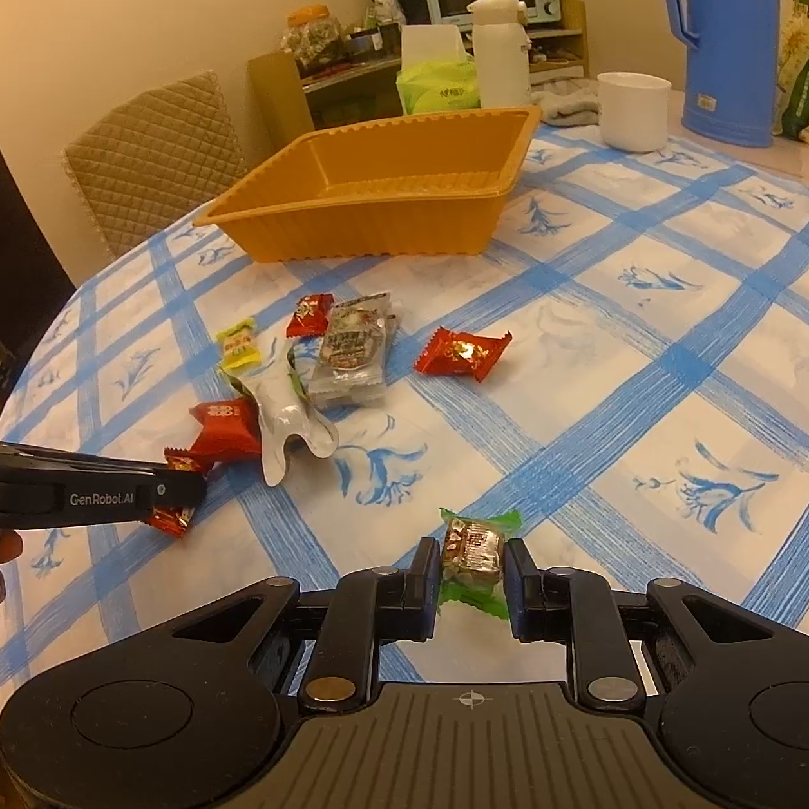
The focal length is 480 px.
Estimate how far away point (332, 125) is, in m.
1.202
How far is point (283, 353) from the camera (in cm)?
30.2
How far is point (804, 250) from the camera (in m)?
0.314
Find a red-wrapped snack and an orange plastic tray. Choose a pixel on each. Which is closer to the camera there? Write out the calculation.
Red-wrapped snack: pixel (452, 353), depth ~ 25.8 cm
Orange plastic tray: pixel (416, 194), depth ~ 28.4 cm
Comparison: 25.8 < 28.4
Closer: red-wrapped snack
